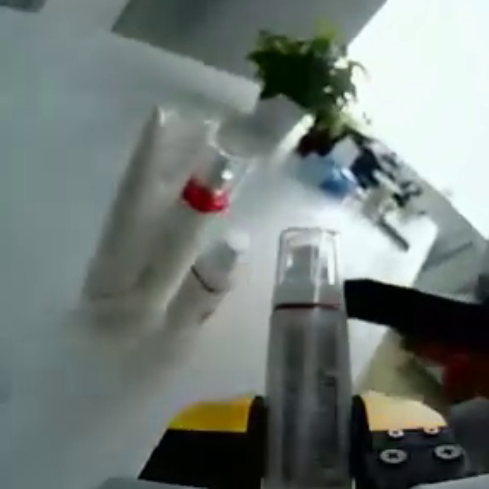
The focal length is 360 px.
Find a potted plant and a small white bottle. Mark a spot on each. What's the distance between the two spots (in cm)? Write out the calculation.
Potted plant: at (306, 74), depth ≈ 93.1 cm
Small white bottle: at (211, 277), depth ≈ 25.4 cm
Difference across the image ≈ 49.1 cm
Depth difference = 93.1 - 25.4 = 67.7 cm
Total distance = √(difference across the image² + depth difference²) = √(49.1² + 67.7²) = 83.6 cm
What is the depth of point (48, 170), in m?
0.342
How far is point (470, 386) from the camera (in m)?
0.210
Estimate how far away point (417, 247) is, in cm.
113.3
